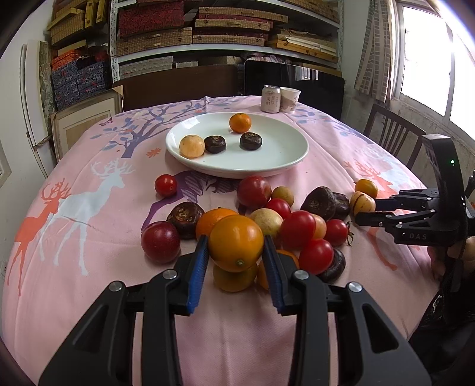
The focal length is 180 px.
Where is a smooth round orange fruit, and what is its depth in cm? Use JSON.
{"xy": [236, 239], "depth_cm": 10.2}
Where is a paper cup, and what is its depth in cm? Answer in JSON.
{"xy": [289, 95], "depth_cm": 52.2}
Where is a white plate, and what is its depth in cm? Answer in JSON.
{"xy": [284, 146], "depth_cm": 33.6}
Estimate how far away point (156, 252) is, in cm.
14.4
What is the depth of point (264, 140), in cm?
35.9
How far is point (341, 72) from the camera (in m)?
1.216
